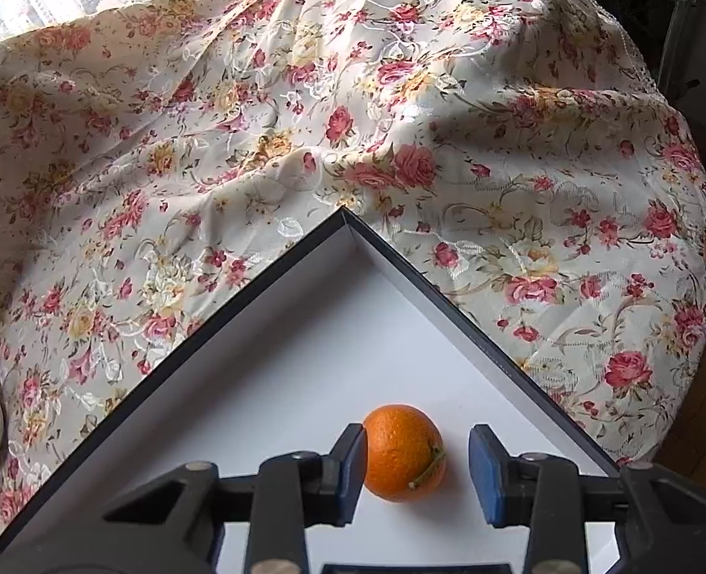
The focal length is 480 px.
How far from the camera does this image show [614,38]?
0.982 feet

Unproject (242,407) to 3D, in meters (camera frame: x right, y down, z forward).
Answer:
(-0.060, 0.063, 0.247)

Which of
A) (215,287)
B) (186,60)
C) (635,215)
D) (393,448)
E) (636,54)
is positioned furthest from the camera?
(186,60)

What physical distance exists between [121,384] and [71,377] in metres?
0.053

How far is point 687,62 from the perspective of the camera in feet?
1.560

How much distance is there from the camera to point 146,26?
1.316 feet

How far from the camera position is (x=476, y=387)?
224 mm

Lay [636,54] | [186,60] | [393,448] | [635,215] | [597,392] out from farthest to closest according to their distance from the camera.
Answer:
1. [186,60]
2. [636,54]
3. [635,215]
4. [597,392]
5. [393,448]

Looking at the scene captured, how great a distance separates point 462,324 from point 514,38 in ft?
0.601

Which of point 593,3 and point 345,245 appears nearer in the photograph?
point 345,245

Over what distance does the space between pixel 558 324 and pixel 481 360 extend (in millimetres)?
52

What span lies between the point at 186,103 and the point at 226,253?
0.184 metres

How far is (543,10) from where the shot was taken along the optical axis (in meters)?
0.264

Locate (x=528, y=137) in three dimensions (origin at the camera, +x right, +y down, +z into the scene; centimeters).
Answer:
(9.8, -8.7, 25.1)

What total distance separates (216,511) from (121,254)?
28.6 cm

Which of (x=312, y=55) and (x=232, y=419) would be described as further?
(x=312, y=55)

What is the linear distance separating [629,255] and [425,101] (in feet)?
0.467

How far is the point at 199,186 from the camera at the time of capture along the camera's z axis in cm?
33.6

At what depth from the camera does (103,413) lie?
0.271 metres

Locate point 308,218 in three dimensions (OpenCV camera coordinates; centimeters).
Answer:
(-2.8, -4.2, 29.4)

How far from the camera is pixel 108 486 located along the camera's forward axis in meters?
0.245

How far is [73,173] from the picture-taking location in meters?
0.381

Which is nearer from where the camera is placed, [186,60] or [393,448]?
[393,448]
